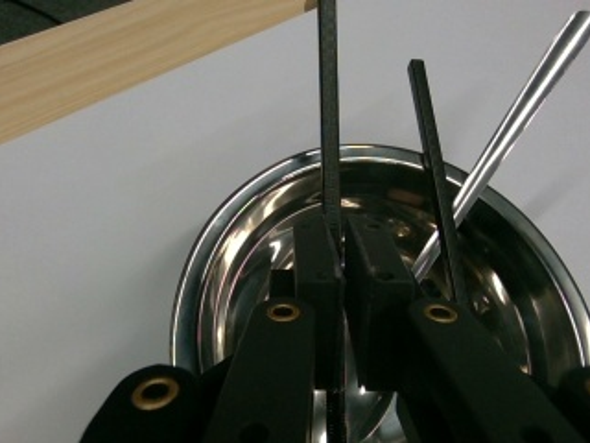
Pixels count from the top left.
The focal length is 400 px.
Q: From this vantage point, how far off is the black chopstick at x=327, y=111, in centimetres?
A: It's about 12.1 centimetres away.
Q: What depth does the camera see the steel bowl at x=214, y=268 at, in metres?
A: The camera is 0.128 metres from the steel bowl at x=214, y=268.
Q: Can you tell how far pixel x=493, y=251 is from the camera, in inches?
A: Roughly 6.1 inches.
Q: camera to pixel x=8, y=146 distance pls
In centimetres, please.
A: It's 19.8 centimetres away.
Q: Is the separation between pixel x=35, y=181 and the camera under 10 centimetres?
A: No
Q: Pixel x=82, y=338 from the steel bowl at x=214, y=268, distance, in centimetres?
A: About 7.5 centimetres.
